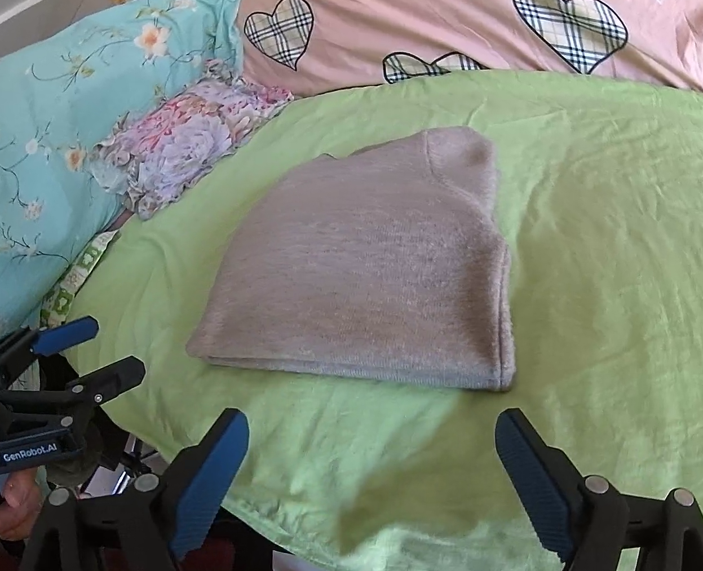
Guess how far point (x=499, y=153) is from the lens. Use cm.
38.6 centimetres

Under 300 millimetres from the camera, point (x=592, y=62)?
No

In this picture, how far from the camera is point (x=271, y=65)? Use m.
0.701 metres

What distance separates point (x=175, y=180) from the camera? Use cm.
61.6 centimetres

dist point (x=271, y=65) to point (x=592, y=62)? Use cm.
68.9 centimetres

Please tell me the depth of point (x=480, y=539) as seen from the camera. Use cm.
11.9 centimetres

